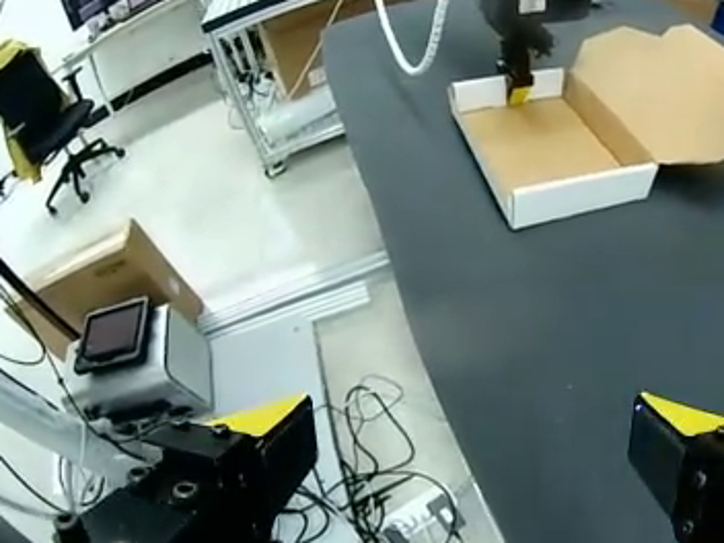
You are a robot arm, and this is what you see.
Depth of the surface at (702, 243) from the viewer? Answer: 28.6 centimeters.
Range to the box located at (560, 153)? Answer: 39.6 centimeters.
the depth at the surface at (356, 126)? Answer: 51.3 centimeters.
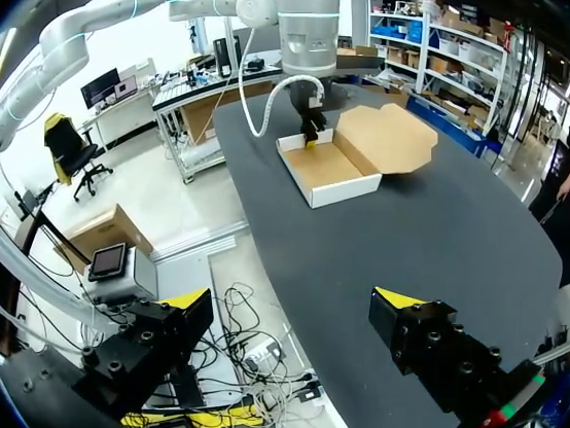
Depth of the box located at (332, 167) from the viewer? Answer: 45.1 centimeters.
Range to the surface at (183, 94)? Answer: 118.1 centimeters.
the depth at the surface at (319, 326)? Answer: 24.3 centimeters.
